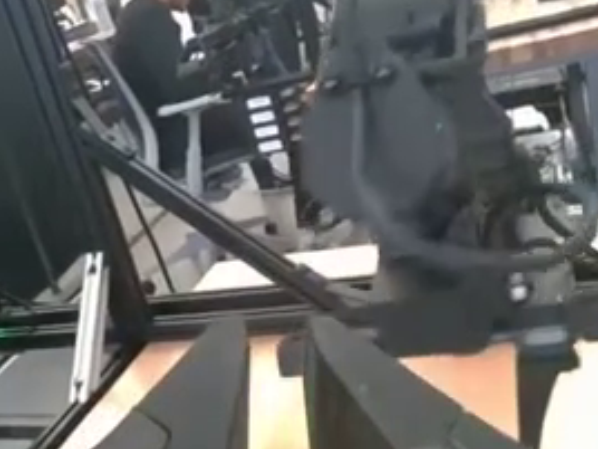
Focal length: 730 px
camera-to-point at (364,52) distance ... 32cm.
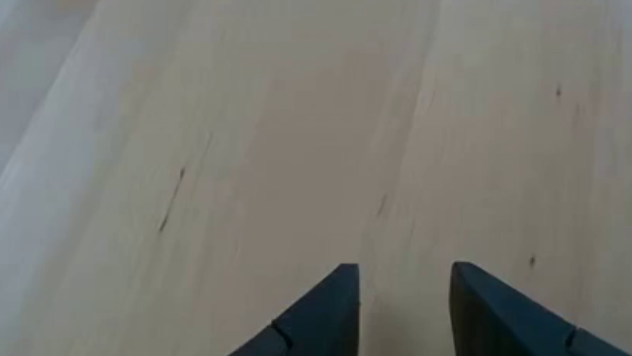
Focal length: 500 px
camera-to-point at (347,151) distance ... 14cm.
